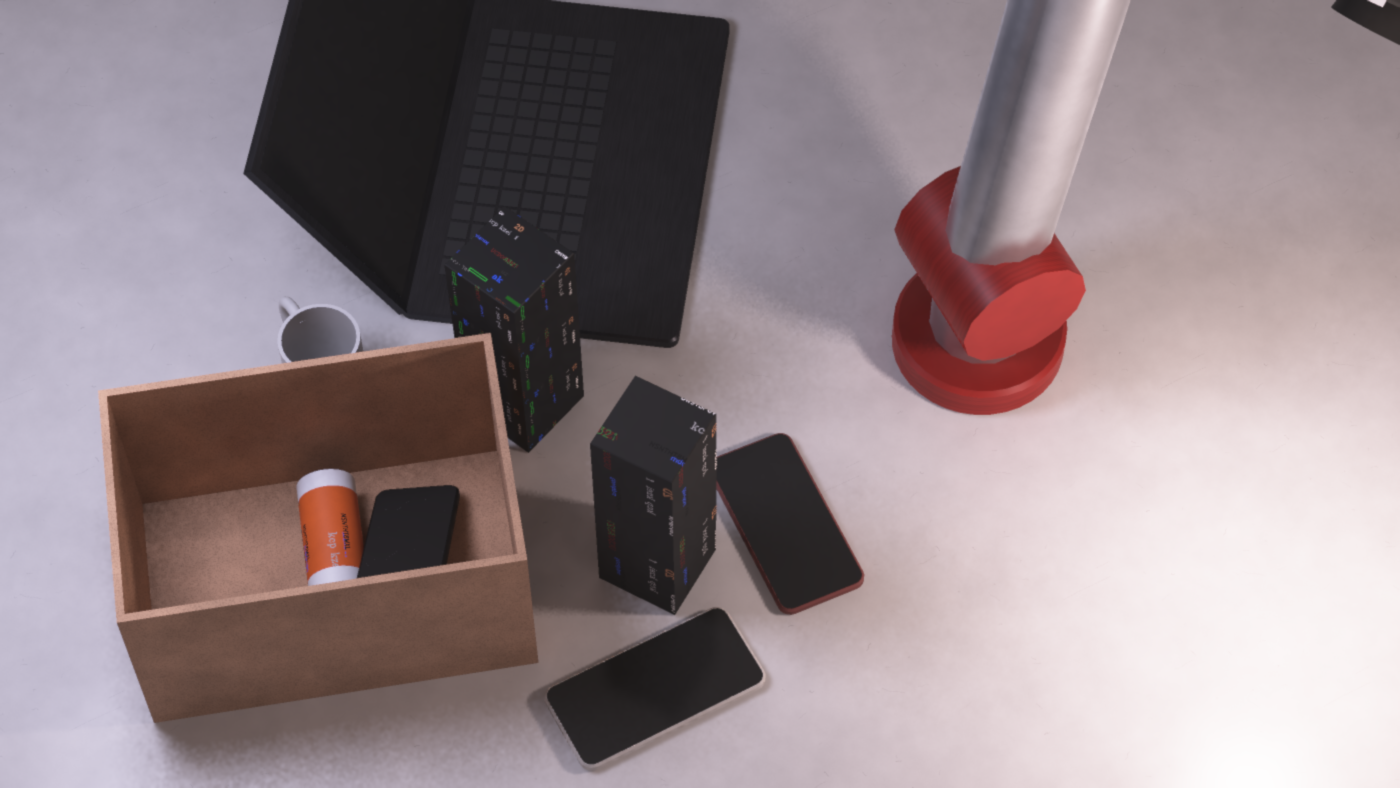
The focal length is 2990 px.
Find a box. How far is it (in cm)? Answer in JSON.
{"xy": [655, 494], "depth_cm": 220.6}
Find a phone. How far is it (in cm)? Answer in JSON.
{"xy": [786, 524], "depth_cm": 239.1}
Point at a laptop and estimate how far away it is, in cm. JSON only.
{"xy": [491, 131], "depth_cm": 259.0}
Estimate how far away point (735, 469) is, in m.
2.42
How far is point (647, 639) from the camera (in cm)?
233.9
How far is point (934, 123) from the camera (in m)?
2.61
